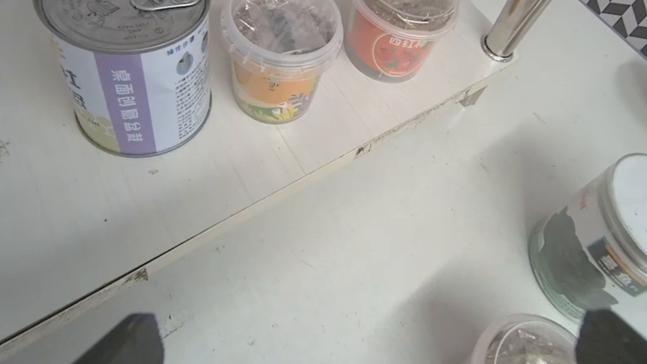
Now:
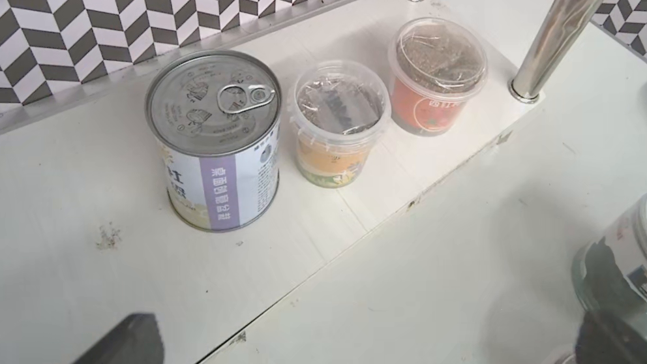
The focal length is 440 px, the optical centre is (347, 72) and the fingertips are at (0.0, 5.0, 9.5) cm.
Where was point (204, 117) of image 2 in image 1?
[110, 10]
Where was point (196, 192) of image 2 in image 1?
[96, 100]
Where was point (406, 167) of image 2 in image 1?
[358, 111]
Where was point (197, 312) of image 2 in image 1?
[91, 242]
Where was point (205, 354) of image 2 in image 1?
[93, 289]
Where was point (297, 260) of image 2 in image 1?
[220, 196]
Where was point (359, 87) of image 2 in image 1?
[308, 9]
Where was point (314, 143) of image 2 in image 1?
[248, 62]
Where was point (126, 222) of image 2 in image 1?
[18, 136]
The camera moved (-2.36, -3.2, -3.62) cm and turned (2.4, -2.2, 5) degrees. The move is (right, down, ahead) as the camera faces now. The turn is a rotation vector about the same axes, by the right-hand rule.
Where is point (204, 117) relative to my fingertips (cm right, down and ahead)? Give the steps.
Same point in image 1: (110, 10)
Lens distortion: small
Without the rotation = (110, 10) rotated by (-2.4, 2.2, -5) degrees = (129, 49)
Shift in x = 129 − 204 = -75 px
Pixels from centre = 129 − 347 = -218 px
Depth = (focal length × move right − pixels from centre × move ahead) / shift = (440 × (-2.36) − (-218) × (-3.62)) / (-75) = (-1038.4 − 789.16) / (-75) = -1827.56 / (-75) = 24.4 cm
Right of the camera = (x − centre x) × depth / focal length = (204 − 347) × 24.4 / 440 = -7.9 cm
Down from the camera = (y − centre y) × depth / focal length = (117 − 72) × 24.4 / 440 = 2.5 cm
Offset = (right, down, depth) − fingertips = (-7.9, 2.5, 24.4) − (0.0, 5.0, 9.5) = (-7.9, -2.5, 14.9) cm
If I closed now, would that point be between the fingertips? no
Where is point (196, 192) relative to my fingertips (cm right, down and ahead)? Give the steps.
Same point in image 1: (96, 100)
Lens distortion: small
Without the rotation = (96, 100) rotated by (-2.4, 2.2, -5) degrees = (121, 139)
Shift in x = 121 − 196 = -75 px
Pixels from centre = 121 − 347 = -226 px
Depth = (focal length × move right − pixels from centre × move ahead) / shift = (440 × (-2.36) − (-226) × (-3.62)) / (-75) = (-1038.4 − 818.12) / (-75) = -1856.52 / (-75) = 24.8 cm
Right of the camera ≈ -8.6 cm
Down from the camera ≈ 6.3 cm
Offset = (right, down, depth) − fingertips = (-8.6, 6.3, 24.8) − (0.0, 5.0, 9.5) = (-8.6, 1.3, 15.3) cm
If I closed now, would that point be between the fingertips? no
